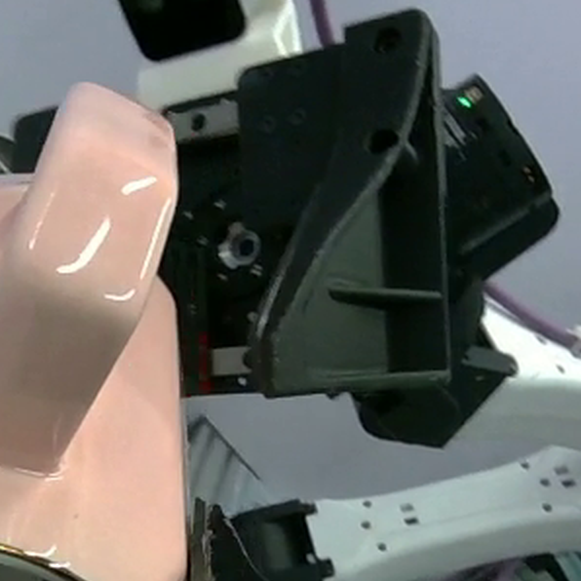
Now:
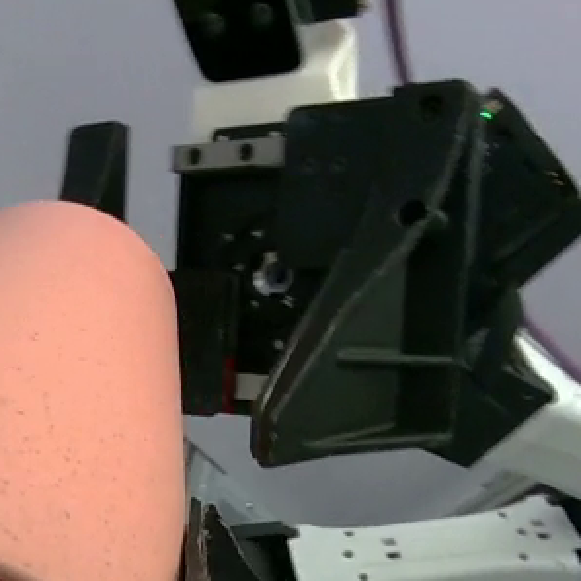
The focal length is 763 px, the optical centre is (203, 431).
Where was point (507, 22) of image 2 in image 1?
[578, 59]
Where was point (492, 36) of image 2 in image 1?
[562, 71]
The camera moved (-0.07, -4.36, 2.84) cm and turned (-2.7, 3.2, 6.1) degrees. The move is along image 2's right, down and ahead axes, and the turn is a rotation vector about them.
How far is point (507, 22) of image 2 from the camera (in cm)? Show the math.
Match in image 1: (578, 59)
Lens distortion: small
Without the rotation = (578, 59) rotated by (2.7, -3.2, -6.1) degrees = (492, -13)
Shift in y = -13 - 22 = -35 px
Pixels from centre = -13 - 431 = -444 px
Depth = (focal length * move down - pixels from centre * move ahead) / shift = (763 * (-4.36) - (-444) * 2.84) / (-35) = (-3326.68 - (-1260.96)) / (-35) = -2065.72 / (-35) = 59.0 cm
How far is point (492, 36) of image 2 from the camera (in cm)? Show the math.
Match in image 1: (562, 71)
Lens distortion: small
Without the rotation = (562, 71) rotated by (2.7, -3.2, -6.1) degrees = (478, 1)
Shift in y = 1 - 36 = -35 px
Pixels from centre = 1 - 431 = -430 px
Depth = (focal length * move down - pixels from centre * move ahead) / shift = (763 * (-4.36) - (-430) * 2.84) / (-35) = (-3326.68 - (-1221.2)) / (-35) = -2105.48 / (-35) = 60.2 cm
